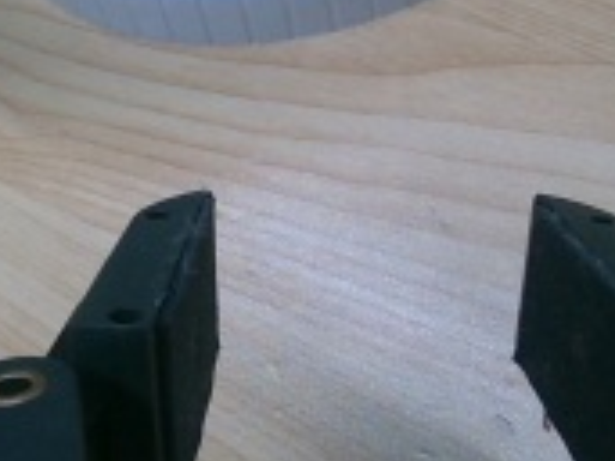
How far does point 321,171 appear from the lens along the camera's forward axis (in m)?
0.167

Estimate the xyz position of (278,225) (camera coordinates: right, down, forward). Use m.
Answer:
(-0.006, -0.001, 0.161)

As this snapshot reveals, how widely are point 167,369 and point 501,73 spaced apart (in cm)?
12.4

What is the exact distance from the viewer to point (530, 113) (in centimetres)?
16.8

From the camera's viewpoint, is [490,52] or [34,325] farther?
[490,52]

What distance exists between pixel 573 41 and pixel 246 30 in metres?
0.076

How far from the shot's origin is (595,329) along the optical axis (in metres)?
0.085

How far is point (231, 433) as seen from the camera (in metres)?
0.137

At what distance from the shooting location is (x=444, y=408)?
13.4cm

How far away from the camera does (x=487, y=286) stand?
14.6cm

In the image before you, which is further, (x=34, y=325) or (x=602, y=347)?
(x=34, y=325)

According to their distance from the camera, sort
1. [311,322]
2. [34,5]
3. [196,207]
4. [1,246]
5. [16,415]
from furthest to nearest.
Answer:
[34,5]
[1,246]
[311,322]
[196,207]
[16,415]

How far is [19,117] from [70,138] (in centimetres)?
1.7

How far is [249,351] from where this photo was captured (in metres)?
0.145

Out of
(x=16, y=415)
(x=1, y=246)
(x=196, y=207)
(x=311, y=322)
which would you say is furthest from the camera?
(x=1, y=246)

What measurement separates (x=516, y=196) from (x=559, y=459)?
53 millimetres

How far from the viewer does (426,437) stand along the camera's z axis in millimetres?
132

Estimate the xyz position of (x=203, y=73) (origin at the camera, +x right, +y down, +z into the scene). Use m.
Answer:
(-0.025, -0.038, 0.189)

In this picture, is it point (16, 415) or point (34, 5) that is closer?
point (16, 415)

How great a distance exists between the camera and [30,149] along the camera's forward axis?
7.24 inches

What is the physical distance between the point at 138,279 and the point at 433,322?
0.242 ft

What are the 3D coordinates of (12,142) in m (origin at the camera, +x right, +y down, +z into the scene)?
(-0.071, -0.021, 0.186)

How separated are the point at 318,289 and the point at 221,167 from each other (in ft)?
0.127
